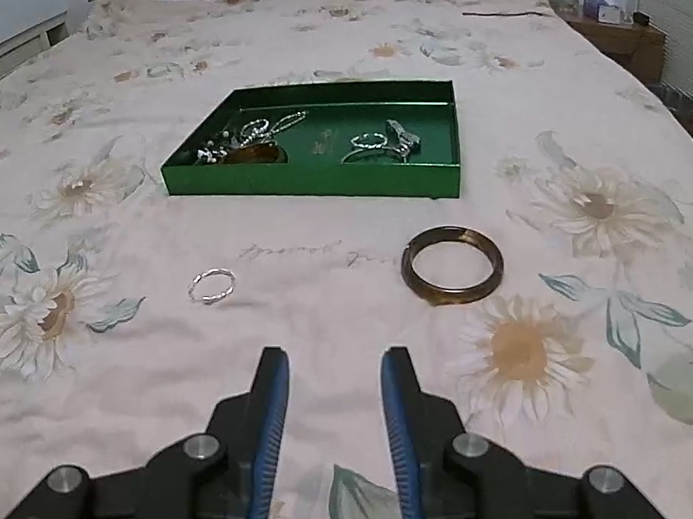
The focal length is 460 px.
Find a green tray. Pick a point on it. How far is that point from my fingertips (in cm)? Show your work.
Where the fingertips would meet: pixel (339, 364), depth: about 12.9 cm
Green tray: pixel (311, 182), depth: about 41.9 cm
Ahead = object depth - fingertip depth = 41.9 - 12.9 = 29.0 cm
Right of the fingertips: about -2.3 cm
Down from the fingertips: about -8.8 cm
Straight-line distance = sqrt(ahead^2 + right^2 + down^2) = sqrt(29.0^2 + (-2.3)^2 + (-8.8)^2) = 30.4 cm
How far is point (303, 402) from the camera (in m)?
0.26
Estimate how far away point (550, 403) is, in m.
0.23
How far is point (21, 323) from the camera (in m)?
0.32
